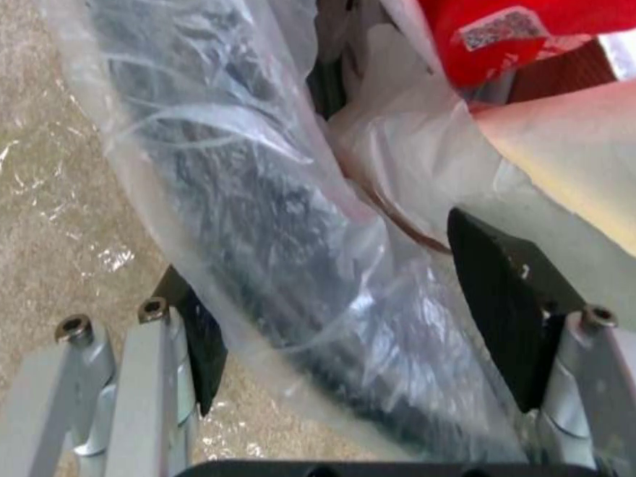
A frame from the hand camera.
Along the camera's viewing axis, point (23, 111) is 29.6cm out.
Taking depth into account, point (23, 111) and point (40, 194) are 5.3cm apart.
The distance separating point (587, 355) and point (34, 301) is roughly 38.0cm.
